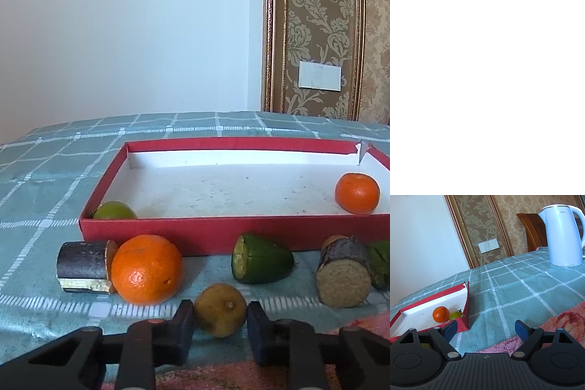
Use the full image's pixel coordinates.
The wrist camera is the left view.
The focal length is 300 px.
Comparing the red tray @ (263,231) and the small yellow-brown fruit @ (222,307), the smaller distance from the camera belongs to the small yellow-brown fruit.
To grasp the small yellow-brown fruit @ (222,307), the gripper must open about 2.6 cm.
